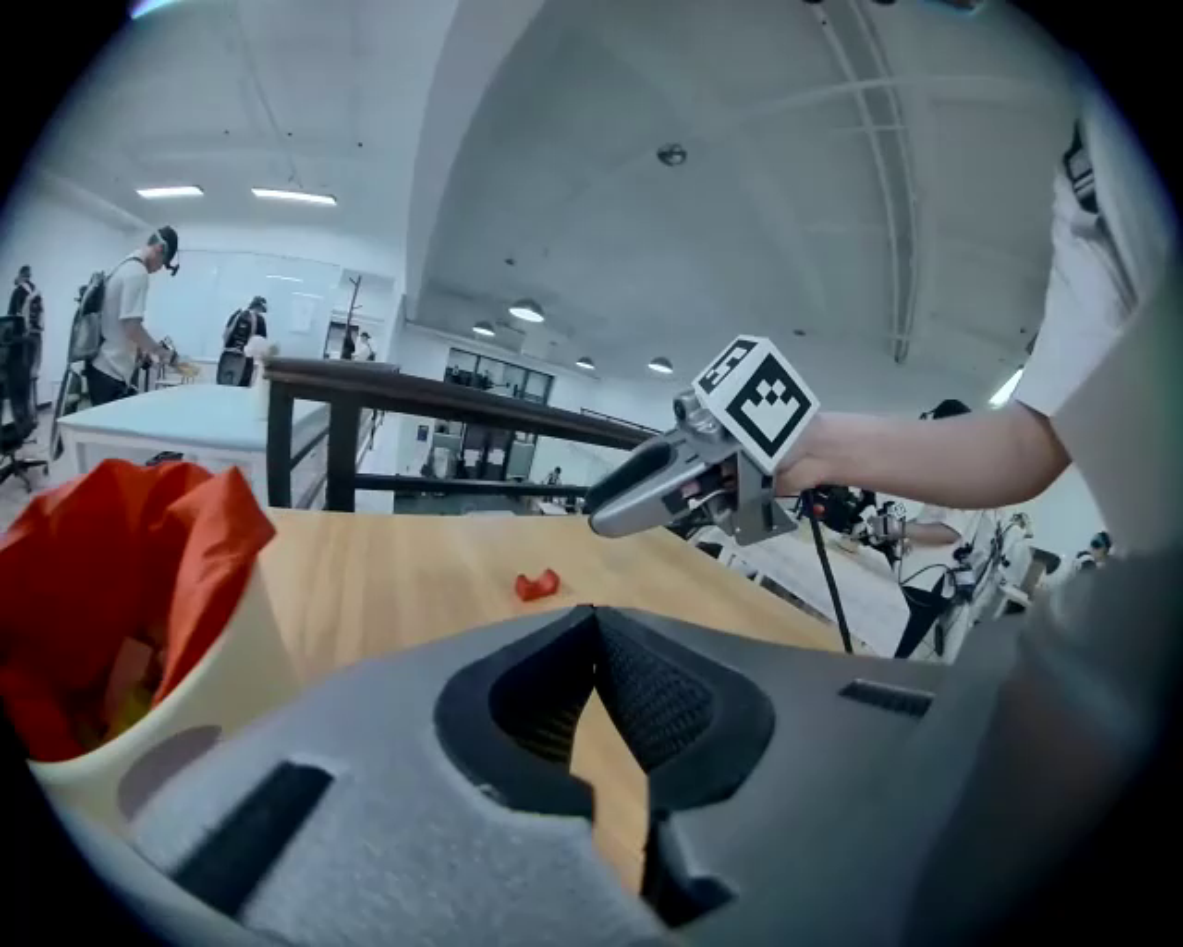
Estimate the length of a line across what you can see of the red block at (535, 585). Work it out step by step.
Physical size: about 7.0 cm
Endpoints: (514, 591), (559, 580)
Size in the image = sqrt((559 - 514)^2 + (591 - 580)^2) = 46 px
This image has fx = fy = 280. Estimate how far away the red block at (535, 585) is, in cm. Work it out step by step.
Distance from the camera = focal length * physical size / size in the image = 280 * 7.0 / 46 = 42.6 cm
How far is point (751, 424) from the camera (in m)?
0.166
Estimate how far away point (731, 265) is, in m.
2.855
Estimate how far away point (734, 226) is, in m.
2.222
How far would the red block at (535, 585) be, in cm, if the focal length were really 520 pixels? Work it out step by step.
Distance from the camera = focal length * physical size / size in the image = 520 * 7.0 / 46 = 79.1 cm
